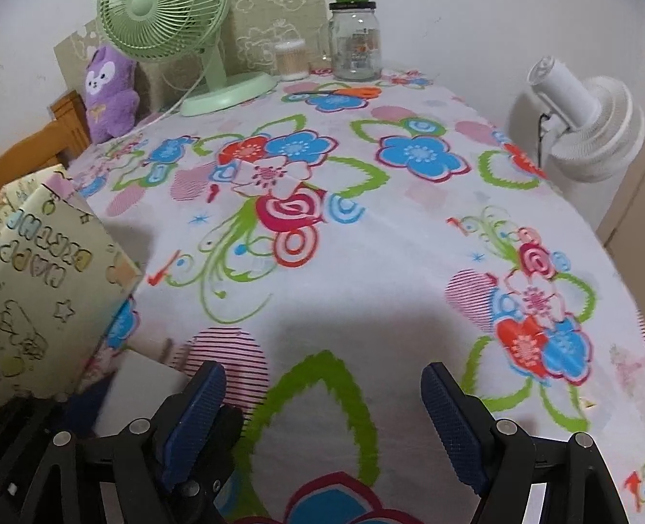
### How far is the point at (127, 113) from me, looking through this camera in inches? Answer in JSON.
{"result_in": 16.8}

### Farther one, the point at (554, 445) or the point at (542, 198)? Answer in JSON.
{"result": "point at (542, 198)"}

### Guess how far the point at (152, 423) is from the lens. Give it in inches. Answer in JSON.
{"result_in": 2.7}

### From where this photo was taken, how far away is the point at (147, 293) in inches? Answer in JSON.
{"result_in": 6.6}

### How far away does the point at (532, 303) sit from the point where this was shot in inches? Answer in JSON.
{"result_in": 5.2}

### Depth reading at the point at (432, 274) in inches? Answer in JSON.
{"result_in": 6.0}

